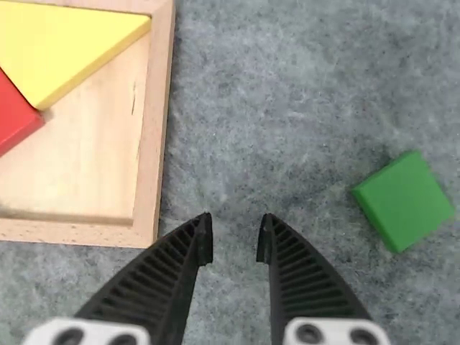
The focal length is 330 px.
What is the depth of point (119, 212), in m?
0.159
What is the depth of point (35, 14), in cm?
15.9
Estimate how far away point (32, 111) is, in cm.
15.5
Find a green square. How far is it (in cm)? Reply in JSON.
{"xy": [402, 200], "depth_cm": 15.8}
